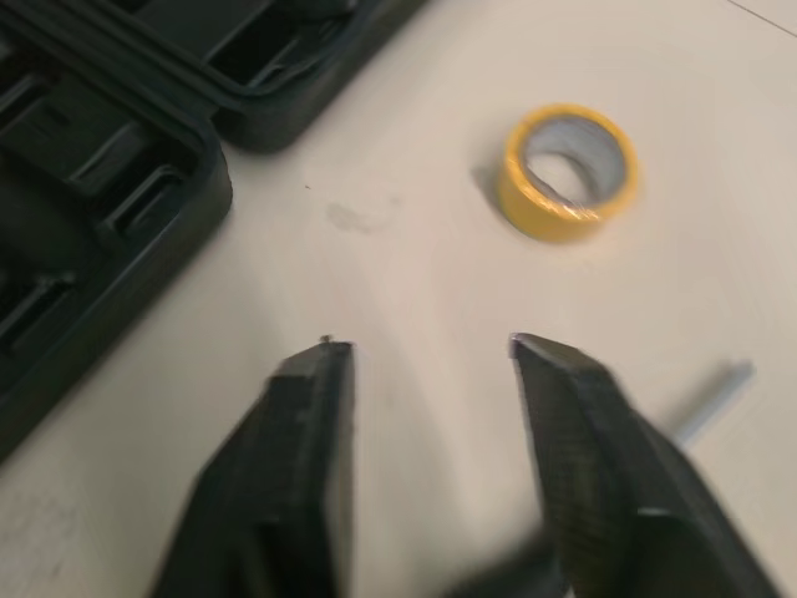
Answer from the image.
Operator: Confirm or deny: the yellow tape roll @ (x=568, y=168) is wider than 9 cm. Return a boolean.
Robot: false
